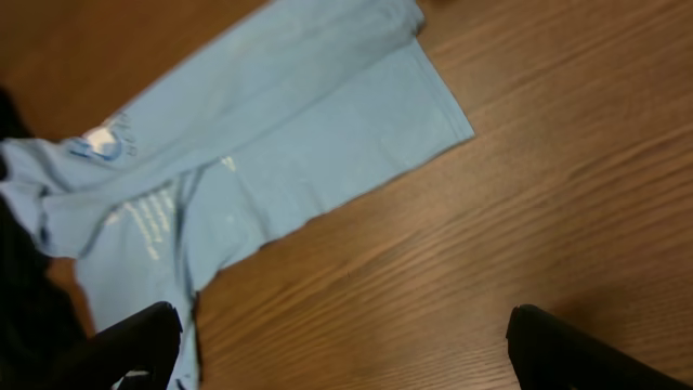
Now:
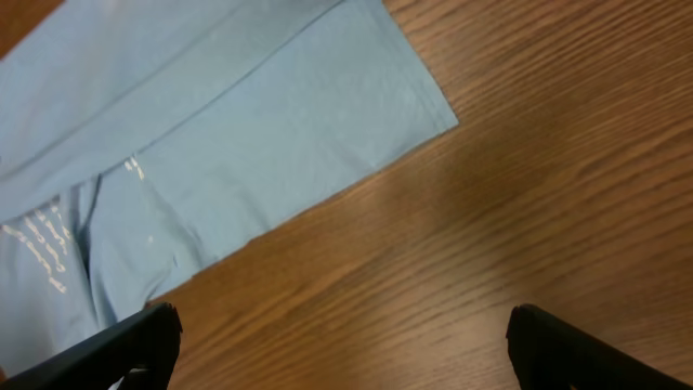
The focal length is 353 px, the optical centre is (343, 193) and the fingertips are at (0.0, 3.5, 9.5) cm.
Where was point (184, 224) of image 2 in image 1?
[258, 207]
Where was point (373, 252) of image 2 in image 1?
[403, 235]
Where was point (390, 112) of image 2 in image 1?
[423, 126]
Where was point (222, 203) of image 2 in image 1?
[290, 191]
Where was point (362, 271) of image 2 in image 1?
[393, 250]
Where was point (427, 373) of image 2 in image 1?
[442, 346]
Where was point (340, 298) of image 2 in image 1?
[374, 273]
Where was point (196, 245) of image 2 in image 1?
[265, 224]
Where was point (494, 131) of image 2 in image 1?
[502, 142]
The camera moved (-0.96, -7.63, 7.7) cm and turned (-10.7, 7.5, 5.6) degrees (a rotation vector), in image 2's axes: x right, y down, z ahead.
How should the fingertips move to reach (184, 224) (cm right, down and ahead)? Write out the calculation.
In image 1: (258, 207)
Lens distortion: small
Corrected for the turn = (258, 207) rotated by (10.7, -7.5, -5.6) degrees = (205, 151)
Parallax in y = 151 - 224 = -73 px
Pixels from centre = 151 - 193 = -42 px
Depth = (focal length × move down - pixels from centre × move ahead) / parallax = (353 × (-7.63) - (-42) × 7.7) / (-73) = (-2693.39 - (-323.4)) / (-73) = -2369.99 / (-73) = 32.5 cm
Right of the camera = (x - centre x) × depth / focal length = (184 - 343) × 32.5 / 353 = -14.6 cm
Down from the camera = (y - centre y) × depth / focal length = (224 - 193) × 32.5 / 353 = 2.9 cm
Offset = (right, down, depth) - fingertips = (-14.6, 2.9, 32.5) - (0.0, 3.5, 9.5) = (-14.6, -0.6, 23.0) cm
Between the fingers? no
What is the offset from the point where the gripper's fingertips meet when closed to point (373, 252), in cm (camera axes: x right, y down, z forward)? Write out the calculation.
In image 1: (403, 235)
Lens distortion: small
Corrected for the turn = (403, 235) rotated by (10.7, -7.5, -5.6) degrees = (357, 165)
Parallax in y = 165 - 252 = -87 px
Pixels from centre = 165 - 193 = -28 px
Depth = (focal length × move down - pixels from centre × move ahead) / parallax = (353 × (-7.63) - (-28) × 7.7) / (-87) = (-2693.39 - (-215.6)) / (-87) = -2477.79 / (-87) = 28.5 cm
Right of the camera = (x - centre x) × depth / focal length = (373 - 343) × 28.5 / 353 = 2.4 cm
Down from the camera = (y - centre y) × depth / focal length = (252 - 193) × 28.5 / 353 = 4.8 cm
Offset = (right, down, depth) - fingertips = (2.4, 4.8, 28.5) - (0.0, 3.5, 9.5) = (2.4, 1.3, 19.0) cm
Between the fingers? no
